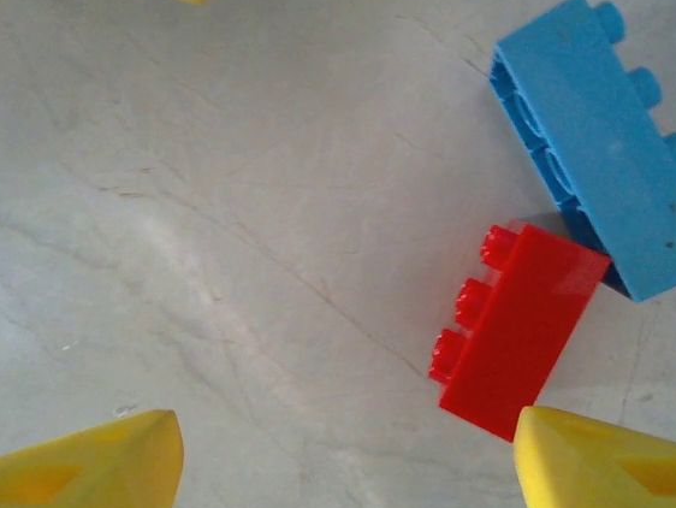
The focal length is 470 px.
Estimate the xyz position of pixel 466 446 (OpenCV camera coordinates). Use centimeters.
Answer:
(3.9, 5.8, 14.3)

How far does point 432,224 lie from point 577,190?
4.6 centimetres

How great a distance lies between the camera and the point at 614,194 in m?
0.097

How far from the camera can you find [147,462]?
0.079 metres

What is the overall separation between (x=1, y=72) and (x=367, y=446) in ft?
0.603

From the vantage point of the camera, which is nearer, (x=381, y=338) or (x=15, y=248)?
(x=381, y=338)

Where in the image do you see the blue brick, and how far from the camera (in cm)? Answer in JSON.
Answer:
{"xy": [610, 147], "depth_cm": 9.6}

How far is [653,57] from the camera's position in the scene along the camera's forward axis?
120 mm

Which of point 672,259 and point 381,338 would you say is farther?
point 381,338

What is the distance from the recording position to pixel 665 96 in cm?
12.0

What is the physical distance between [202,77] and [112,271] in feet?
0.245

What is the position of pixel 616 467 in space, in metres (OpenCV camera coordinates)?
(0.039, 0.030, 0.066)

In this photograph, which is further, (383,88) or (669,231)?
(383,88)

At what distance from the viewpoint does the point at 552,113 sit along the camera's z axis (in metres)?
0.098

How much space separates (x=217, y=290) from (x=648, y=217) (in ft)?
0.404

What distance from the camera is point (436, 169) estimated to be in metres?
0.136

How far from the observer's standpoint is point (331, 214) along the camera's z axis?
0.478 feet

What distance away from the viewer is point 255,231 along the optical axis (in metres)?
0.153

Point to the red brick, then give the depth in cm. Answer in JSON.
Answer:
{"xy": [513, 332], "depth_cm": 10.6}
